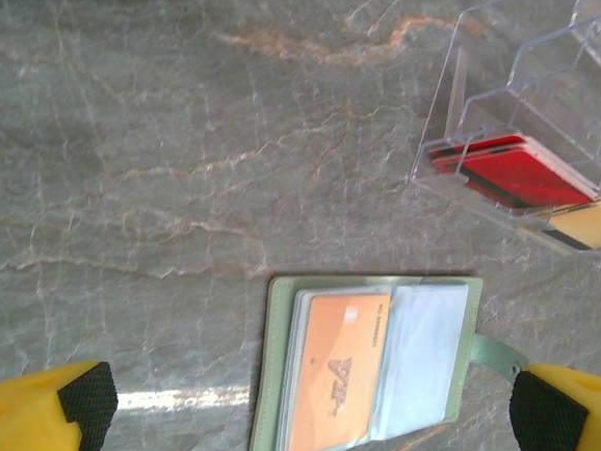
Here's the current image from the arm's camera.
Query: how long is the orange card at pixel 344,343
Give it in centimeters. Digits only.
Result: 8.6
